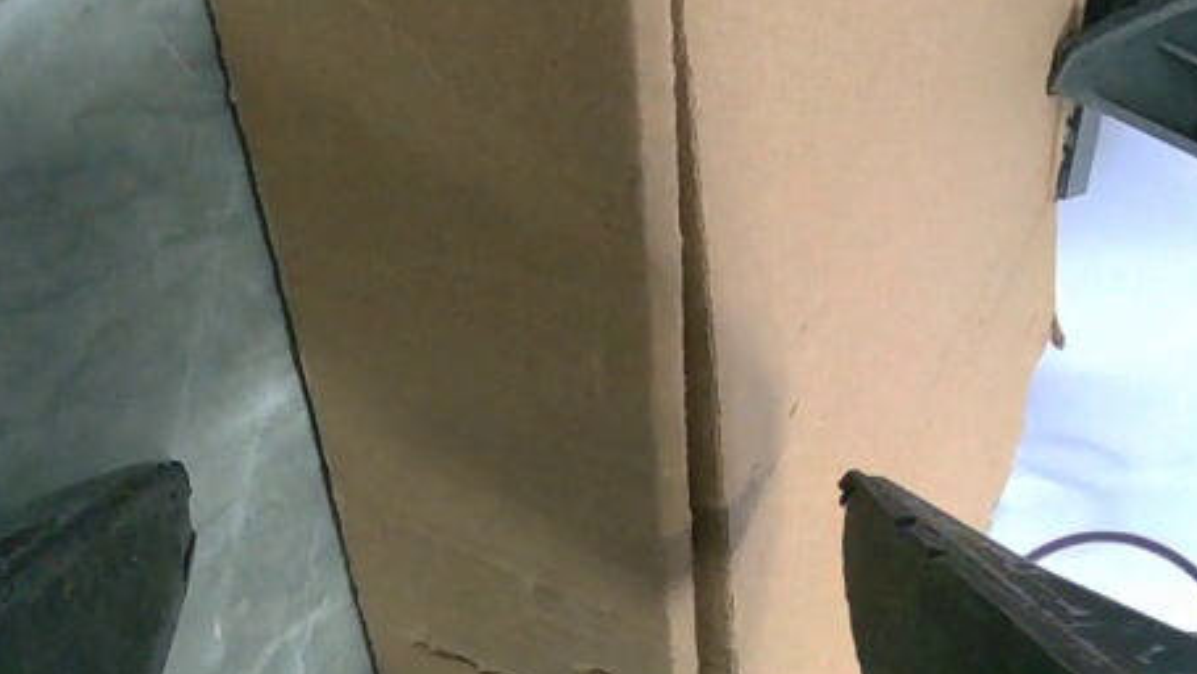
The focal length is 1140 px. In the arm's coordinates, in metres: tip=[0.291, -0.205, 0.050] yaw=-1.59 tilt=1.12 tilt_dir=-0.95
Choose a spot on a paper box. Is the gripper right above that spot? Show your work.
Paper box: at (495, 114)
Going straight down, the gripper lands at: (508, 490)
Offset right in the picture ≈ -0.010 m
Offset up in the picture ≈ 0.050 m
Picture right, in the arm's axes = (cos(yaw), sin(yaw)) = (cos(-1.59), sin(-1.59)) = (-0.019, -1.000)
Picture up, in the arm's axes = (-sin(yaw), cos(yaw)) = (1.000, -0.019)
Move = offset right × picture right + offset up × picture up = -0.010 × (-0.019, -1.000) + 0.050 × (1.000, -0.019) = (0.050, 0.009) m
Target = tip + move = (0.291, -0.205) + (0.050, 0.009) = (0.341, -0.196) m
Distance to move = √(0.050² + 0.009²) = 0.051 m
Lined up (within 0.02 m)? 0.051 ≥ 0.02, so no
